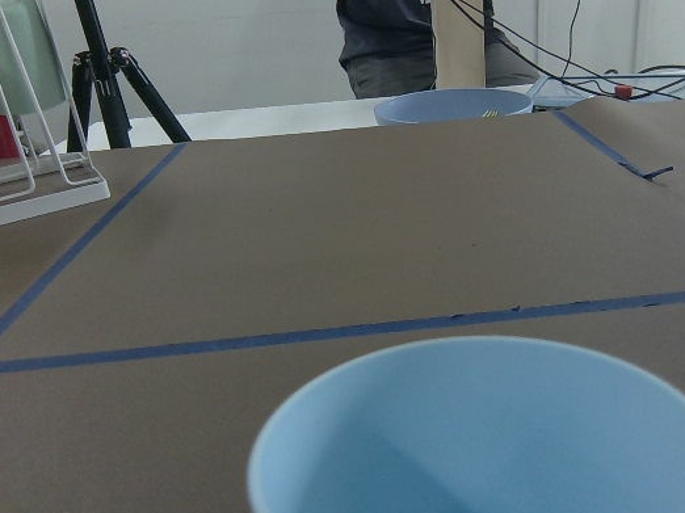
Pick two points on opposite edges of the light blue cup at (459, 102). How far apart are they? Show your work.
Actual size ≈ 19.9 cm
Edges: (374, 110), (531, 97)
Size in pixels = sqrt((531 - 374)^2 + (110 - 97)^2) = 158 px
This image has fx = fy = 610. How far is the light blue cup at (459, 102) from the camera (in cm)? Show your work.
Depth = focal length * actual size / size in pixels = 610 * 19.9 / 158 = 76.8 cm
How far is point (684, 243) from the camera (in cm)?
35.6
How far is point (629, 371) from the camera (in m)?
0.161
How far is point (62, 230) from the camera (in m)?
0.443
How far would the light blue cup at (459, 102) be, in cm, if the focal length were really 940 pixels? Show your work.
Depth = focal length * actual size / size in pixels = 940 * 19.9 / 158 = 118.4 cm
